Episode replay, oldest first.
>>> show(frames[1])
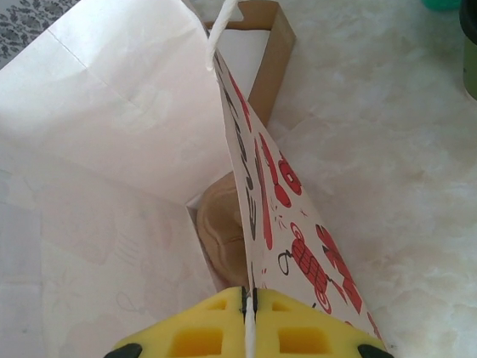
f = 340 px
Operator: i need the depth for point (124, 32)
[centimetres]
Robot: 18.5 cm
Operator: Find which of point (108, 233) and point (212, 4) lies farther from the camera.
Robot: Point (212, 4)
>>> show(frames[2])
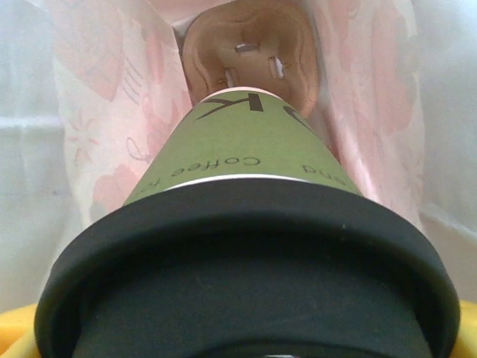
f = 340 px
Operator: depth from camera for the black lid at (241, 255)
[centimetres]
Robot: 5.2 cm
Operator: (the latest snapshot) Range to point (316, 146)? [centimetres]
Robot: 8.8 cm
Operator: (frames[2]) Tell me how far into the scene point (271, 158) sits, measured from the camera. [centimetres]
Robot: 7.0 cm
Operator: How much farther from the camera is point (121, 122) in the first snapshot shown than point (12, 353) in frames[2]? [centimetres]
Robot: 17.5 cm
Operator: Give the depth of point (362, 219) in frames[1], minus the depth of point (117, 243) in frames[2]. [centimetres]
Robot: 26.6 cm
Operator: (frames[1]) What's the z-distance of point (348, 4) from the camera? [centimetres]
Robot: 39.1 cm
